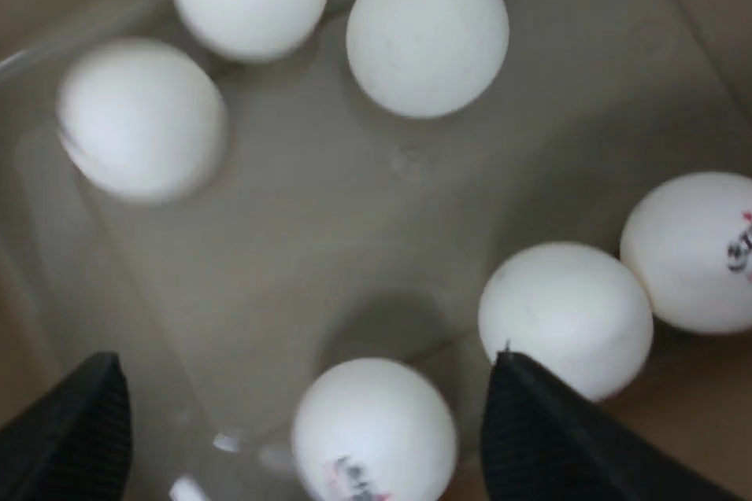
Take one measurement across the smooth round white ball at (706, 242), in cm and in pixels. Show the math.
True span ≈ 3.9 cm
Opposite edges: (706, 172), (706, 333)
Apparent span = 333 − 172 = 161 px
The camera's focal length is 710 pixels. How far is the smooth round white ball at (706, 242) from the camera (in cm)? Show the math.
Distance from the camera = focal length × true span / apparent span = 710 × 3.9 / 161 = 17.2 cm
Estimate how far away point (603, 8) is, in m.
0.200
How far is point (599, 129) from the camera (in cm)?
19.8
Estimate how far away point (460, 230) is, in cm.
19.9
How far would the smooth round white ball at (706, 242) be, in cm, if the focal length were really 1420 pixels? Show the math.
Distance from the camera = focal length × true span / apparent span = 1420 × 3.9 / 161 = 34.4 cm
